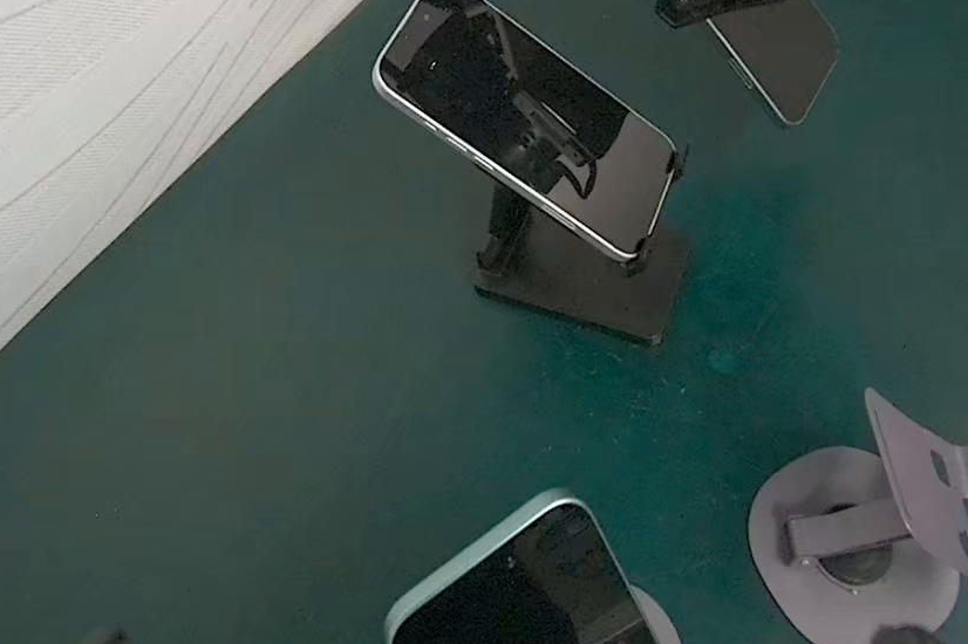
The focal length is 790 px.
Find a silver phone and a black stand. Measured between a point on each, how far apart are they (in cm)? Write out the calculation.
Silver phone: at (490, 89), depth ≈ 36.4 cm
Black stand: at (545, 269), depth ≈ 45.7 cm
Gap in the image plane ≈ 8.8 cm
Depth gap = 45.7 - 36.4 = 9.3 cm
Total distance = √(gap in the image plane² + depth gap²) = √(8.8² + 9.3²) = 12.8 cm
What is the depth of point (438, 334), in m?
0.454
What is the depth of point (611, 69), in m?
0.546
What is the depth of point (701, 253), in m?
0.452
